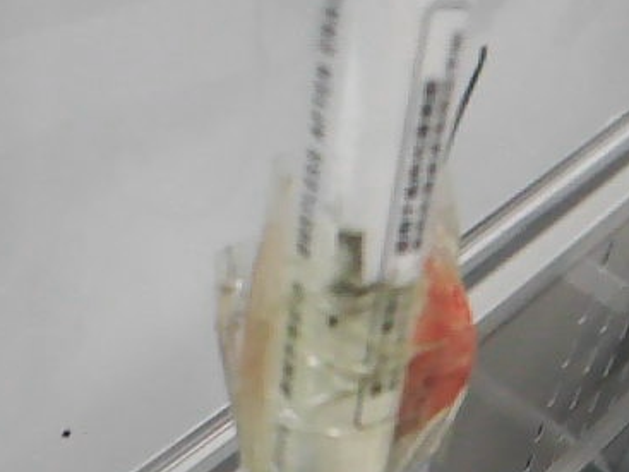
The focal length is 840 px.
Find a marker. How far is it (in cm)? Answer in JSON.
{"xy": [348, 364], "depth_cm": 9.5}
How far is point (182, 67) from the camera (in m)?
0.165
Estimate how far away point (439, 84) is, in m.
0.081
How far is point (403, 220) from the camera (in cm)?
8.6
